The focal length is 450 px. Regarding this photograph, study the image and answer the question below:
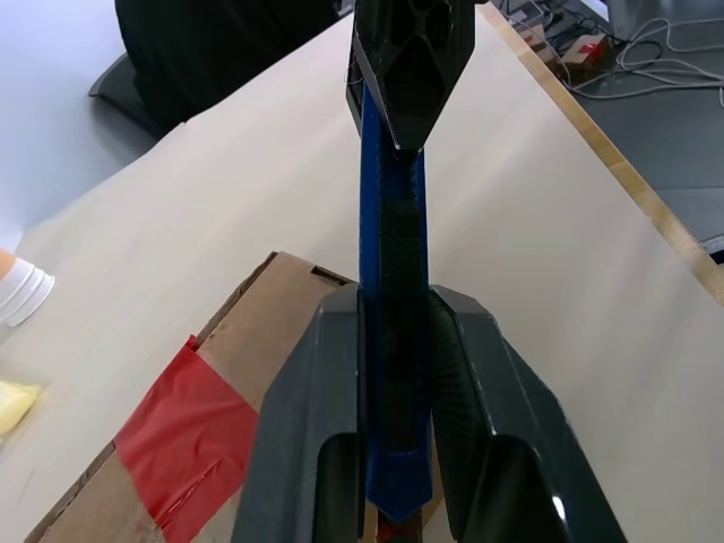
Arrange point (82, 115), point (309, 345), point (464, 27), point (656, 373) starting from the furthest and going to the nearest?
point (82, 115) → point (656, 373) → point (464, 27) → point (309, 345)

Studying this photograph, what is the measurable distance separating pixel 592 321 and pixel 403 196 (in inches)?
5.87

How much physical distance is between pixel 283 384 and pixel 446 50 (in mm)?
81

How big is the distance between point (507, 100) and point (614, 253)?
18.4cm

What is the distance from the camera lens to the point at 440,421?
7.8 centimetres

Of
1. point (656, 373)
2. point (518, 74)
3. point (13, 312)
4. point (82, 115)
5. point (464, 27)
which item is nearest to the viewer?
point (464, 27)

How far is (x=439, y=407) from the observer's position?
7.9 cm

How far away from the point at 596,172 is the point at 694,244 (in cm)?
7.3

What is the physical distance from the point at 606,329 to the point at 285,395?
18.0 cm

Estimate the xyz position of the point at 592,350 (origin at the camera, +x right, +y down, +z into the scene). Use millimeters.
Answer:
(101, 34, 195)

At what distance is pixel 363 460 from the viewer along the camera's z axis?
6.1 cm

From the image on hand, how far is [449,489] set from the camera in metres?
0.07

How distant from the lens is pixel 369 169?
10.0cm

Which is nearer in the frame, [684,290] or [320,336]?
[320,336]

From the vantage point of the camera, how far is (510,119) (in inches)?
13.06

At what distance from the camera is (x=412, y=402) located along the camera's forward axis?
87mm

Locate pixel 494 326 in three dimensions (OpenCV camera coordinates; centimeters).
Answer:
(2.2, 0.9, 7.5)

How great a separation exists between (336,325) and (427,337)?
22 millimetres

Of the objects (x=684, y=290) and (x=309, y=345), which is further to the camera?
(x=684, y=290)

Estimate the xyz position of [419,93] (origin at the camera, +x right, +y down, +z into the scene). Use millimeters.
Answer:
(13, -41, 100)

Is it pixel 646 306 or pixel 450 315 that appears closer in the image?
pixel 450 315

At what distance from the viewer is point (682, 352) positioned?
0.576 feet

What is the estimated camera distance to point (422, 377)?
0.286ft
